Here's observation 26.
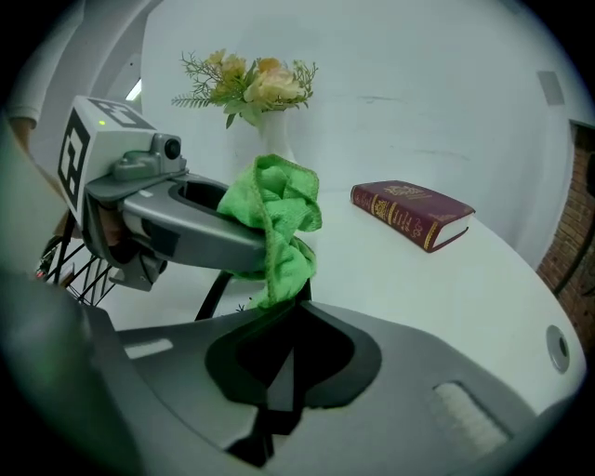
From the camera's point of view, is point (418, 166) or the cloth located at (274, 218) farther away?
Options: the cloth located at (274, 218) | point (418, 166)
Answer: point (418, 166)
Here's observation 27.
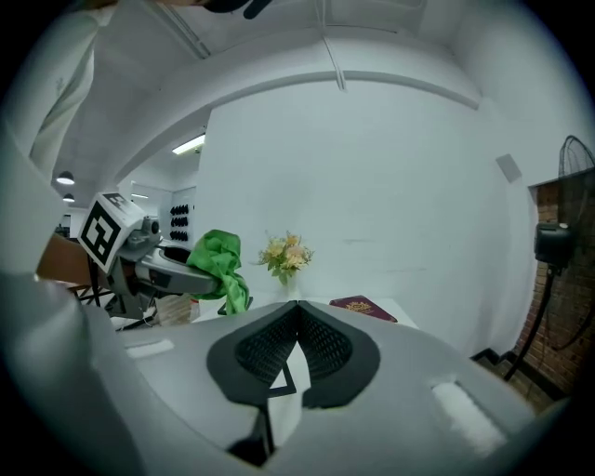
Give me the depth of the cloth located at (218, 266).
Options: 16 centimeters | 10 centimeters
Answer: 16 centimeters
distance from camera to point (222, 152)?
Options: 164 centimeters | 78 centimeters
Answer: 78 centimeters
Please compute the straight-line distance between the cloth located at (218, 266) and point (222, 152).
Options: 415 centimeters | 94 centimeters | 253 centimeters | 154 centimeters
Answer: 94 centimeters
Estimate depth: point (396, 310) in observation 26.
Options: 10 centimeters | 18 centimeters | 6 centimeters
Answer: 10 centimeters
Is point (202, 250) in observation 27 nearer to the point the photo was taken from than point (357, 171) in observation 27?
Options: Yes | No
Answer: Yes
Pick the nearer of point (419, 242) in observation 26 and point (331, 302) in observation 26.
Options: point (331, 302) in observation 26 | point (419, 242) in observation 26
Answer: point (331, 302) in observation 26
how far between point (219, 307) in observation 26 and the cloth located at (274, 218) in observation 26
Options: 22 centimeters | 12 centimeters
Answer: 12 centimeters
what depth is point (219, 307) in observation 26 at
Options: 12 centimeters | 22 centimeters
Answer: 12 centimeters
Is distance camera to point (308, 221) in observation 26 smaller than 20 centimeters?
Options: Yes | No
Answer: Yes
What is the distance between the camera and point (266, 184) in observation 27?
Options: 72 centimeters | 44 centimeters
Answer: 72 centimeters
